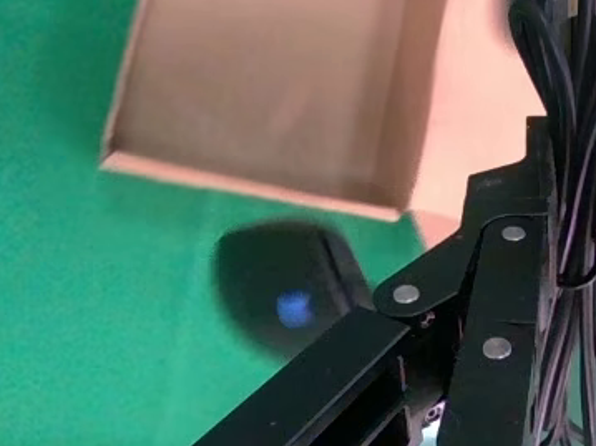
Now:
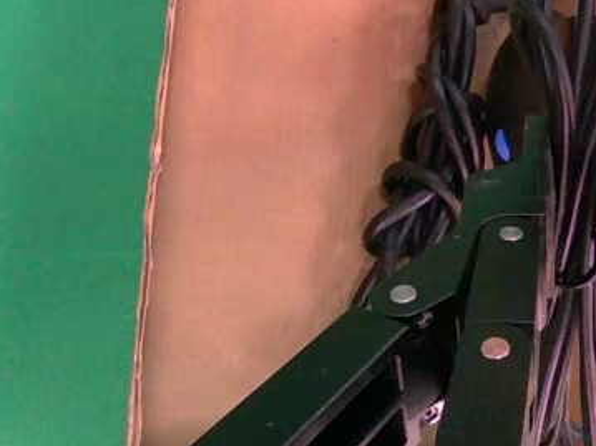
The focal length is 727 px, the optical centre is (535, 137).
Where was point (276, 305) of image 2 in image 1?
[225, 85]
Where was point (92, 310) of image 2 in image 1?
[118, 61]
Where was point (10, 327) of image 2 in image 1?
[73, 59]
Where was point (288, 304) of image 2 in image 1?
[232, 86]
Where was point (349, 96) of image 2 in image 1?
out of view
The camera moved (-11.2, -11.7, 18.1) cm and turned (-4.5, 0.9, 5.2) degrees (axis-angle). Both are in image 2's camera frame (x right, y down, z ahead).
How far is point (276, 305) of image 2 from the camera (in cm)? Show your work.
Same point in image 1: (225, 85)
Lens distortion: small
With the camera's turn undone = (225, 85) rotated by (4.5, -0.9, -5.2) degrees = (203, 56)
Disparity in y = 56 − 305 = -249 px
Pixels from centre = 56 − 137 = -81 px
Depth = (focal length × move down − pixels from centre × move ahead) ÷ disparity = (727 × (-11.7) − (-81) × 18.1) ÷ (-249) = (-8505.9 − (-1466.1)) ÷ (-249) = -7039.8 ÷ (-249) = 28.3 cm
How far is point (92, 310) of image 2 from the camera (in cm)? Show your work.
Same point in image 1: (118, 61)
Lens distortion: small
With the camera's turn undone = (118, 61) rotated by (4.5, -0.9, -5.2) degrees = (91, 41)
Disparity in y = 41 − 310 = -269 px
Pixels from centre = 41 − 137 = -96 px
Depth = (focal length × move down − pixels from centre × move ahead) ÷ disparity = (727 × (-11.7) − (-96) × 18.1) ÷ (-269) = (-8505.9 − (-1737.6)) ÷ (-269) = -6768.3 ÷ (-269) = 25.2 cm
